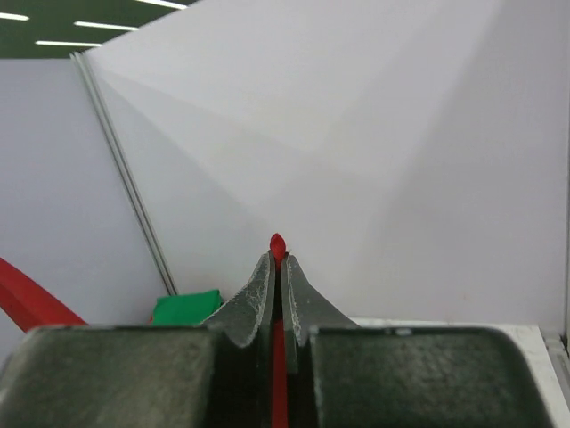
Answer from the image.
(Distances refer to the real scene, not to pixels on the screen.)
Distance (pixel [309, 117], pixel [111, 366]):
87 cm
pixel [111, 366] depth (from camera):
3 cm
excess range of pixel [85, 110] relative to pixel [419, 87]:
31 cm
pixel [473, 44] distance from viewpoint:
67 cm
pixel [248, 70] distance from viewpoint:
87 cm
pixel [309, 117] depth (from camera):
86 cm
